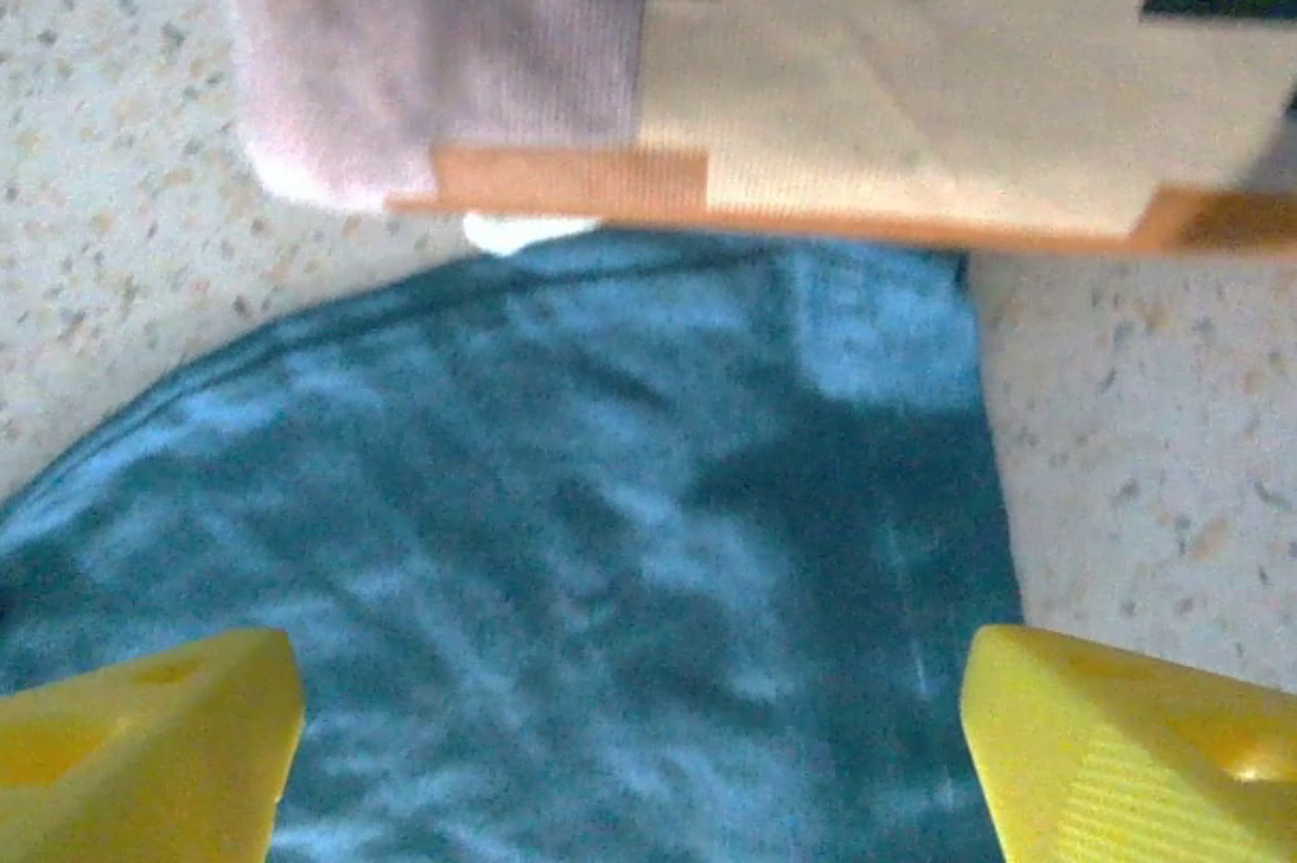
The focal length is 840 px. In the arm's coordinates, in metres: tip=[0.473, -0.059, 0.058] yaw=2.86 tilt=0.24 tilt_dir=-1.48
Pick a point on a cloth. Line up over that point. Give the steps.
Cloth: at (616, 526)
Spot straight below the gripper: (650, 512)
Gap right in the picture ≈ -0.005 m
Gap up in the picture ≈ -0.003 m
Picture right, in the arm's axes = (cos(yaw), sin(yaw)) = (cos(2.86), sin(2.86)) = (-0.961, 0.278)
Picture up, in the arm's axes = (-sin(yaw), cos(yaw)) = (-0.278, -0.961)
Move = gap right × picture right + gap up × picture up = -0.005 × (-0.961, 0.278) + (-0.003) × (-0.278, -0.961) = (0.006, 0.001) m
New position = tip + move = (0.473, -0.059) + (0.006, 0.001) = (0.479, -0.058) m
Distance to move = √(0.006² + 0.001²) = 0.006 m
Lined up already (within 0.02 m)? 0.006 < 0.02, so yes
